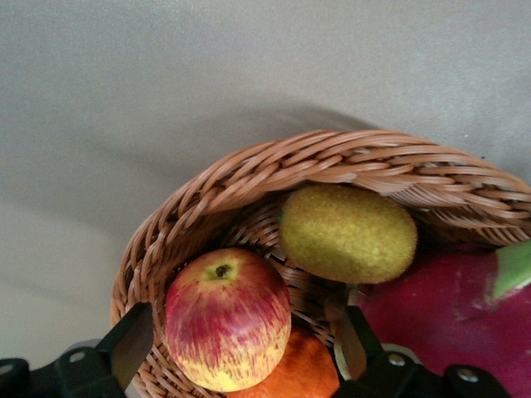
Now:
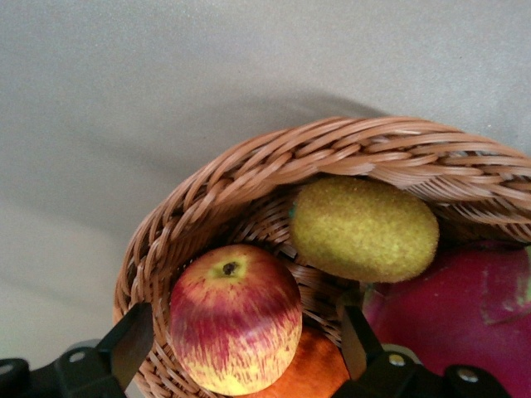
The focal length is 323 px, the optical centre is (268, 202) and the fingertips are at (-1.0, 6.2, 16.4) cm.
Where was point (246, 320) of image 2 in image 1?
[237, 320]
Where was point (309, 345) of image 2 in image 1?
[298, 344]
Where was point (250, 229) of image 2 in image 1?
[242, 233]
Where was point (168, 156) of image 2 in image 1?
[164, 163]
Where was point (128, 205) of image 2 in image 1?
[124, 210]
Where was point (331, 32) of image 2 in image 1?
[317, 48]
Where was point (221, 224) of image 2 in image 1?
[214, 228]
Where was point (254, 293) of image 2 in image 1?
[244, 294]
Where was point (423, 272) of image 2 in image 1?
[403, 273]
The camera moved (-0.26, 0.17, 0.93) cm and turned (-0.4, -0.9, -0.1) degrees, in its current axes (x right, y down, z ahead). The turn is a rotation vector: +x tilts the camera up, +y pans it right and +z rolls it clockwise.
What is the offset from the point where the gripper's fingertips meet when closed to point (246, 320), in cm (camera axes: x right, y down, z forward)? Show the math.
Match in image 1: (237, 320)
Lens distortion: small
With the camera's turn undone = (237, 320) rotated by (0.4, 0.9, 0.1) degrees = (242, 317)
Parallax in x = 242 - 246 = -4 px, too small to triangulate
Depth by eye ≈ 14.2 cm
Right of the camera = (x - centre x) × depth / focal length = (246 - 268) × 14.2 / 323 = -1.0 cm
Down from the camera = (y - centre y) × depth / focal length = (320 - 202) × 14.2 / 323 = 5.2 cm
Offset = (right, down, depth) - fingertips = (-1.0, 5.2, 14.2) - (-1.0, 6.2, 16.4) = (0.0, -1.0, -2.2) cm
Between the fingers? maybe
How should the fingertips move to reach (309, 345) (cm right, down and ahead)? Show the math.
Match in image 1: (298, 344)
Lens distortion: small
With the camera's turn undone = (298, 344) rotated by (0.4, 0.9, 0.1) degrees = (303, 342)
Parallax in x = 303 - 309 = -6 px, too small to triangulate
Depth by eye ≈ 18.6 cm
Right of the camera = (x - centre x) × depth / focal length = (309 - 268) × 18.6 / 323 = 2.4 cm
Down from the camera = (y - centre y) × depth / focal length = (345 - 202) × 18.6 / 323 = 8.2 cm
Offset = (right, down, depth) - fingertips = (2.4, 8.2, 18.6) - (-1.0, 6.2, 16.4) = (3.4, 2.0, 2.2) cm
Between the fingers? no
